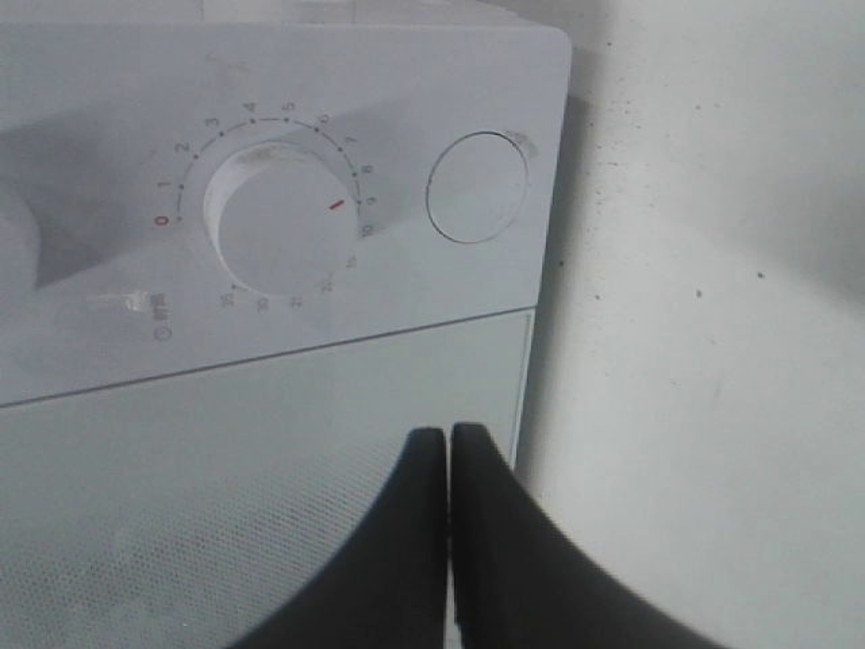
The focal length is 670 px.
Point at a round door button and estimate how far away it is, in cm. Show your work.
Pixel: (476, 185)
Endpoints: (477, 134), (477, 242)
Span in pixels = 242 - 134 = 108 px
Actual span ≈ 3.3 cm
Depth = focal length * actual span / span in pixels = 670 * 3.3 / 108 = 20.5 cm
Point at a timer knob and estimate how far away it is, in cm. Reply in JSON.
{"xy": [277, 218], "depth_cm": 16.6}
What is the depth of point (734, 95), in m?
0.17
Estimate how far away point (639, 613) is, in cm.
6.6
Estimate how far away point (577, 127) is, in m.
0.23
